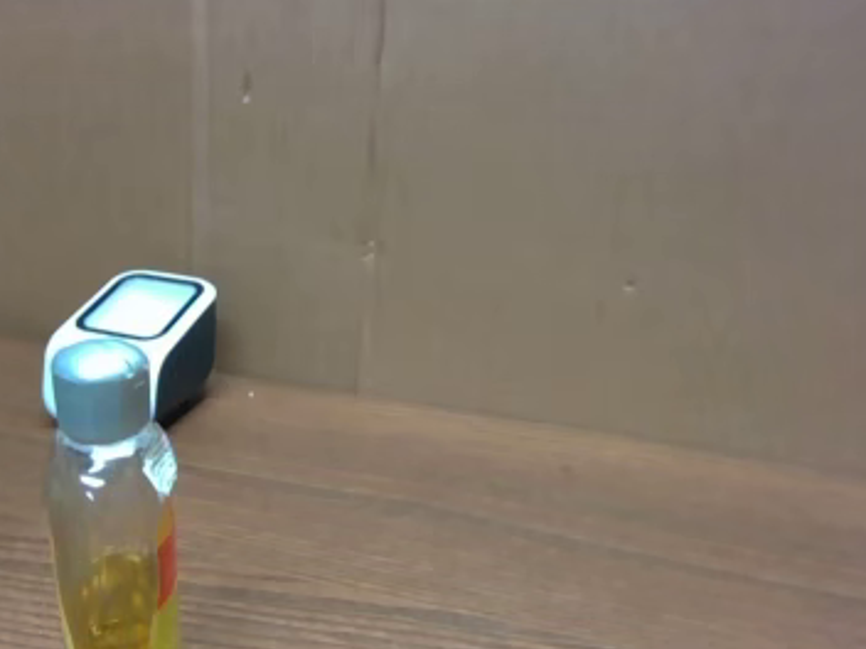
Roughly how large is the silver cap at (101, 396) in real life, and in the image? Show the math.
Actual size ≈ 3.3 cm
Endpoints: (98, 340), (105, 440)
Size in the image = √((105 − 98)² + (440 − 340)²) = 100 px
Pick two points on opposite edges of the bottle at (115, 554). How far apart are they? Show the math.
Actual size ≈ 4.0 cm
Endpoints: (55, 557), (172, 552)
Size in the image = √((172 − 55)² + (557 − 552)²) = 117 px
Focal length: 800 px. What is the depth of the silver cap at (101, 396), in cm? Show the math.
Distance = focal length × actual size / size in the image = 800 × 3.3 / 100 = 26.4 cm
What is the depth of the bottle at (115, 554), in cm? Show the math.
Distance = focal length × actual size / size in the image = 800 × 4.0 / 117 = 27.4 cm
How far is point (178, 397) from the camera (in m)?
0.581
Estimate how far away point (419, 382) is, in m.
0.643
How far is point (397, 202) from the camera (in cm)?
59.3
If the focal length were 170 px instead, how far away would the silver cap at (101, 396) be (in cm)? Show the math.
Distance = focal length × actual size / size in the image = 170 × 3.3 / 100 = 5.6 cm
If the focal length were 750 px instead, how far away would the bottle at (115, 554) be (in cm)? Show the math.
Distance = focal length × actual size / size in the image = 750 × 4.0 / 117 = 25.6 cm
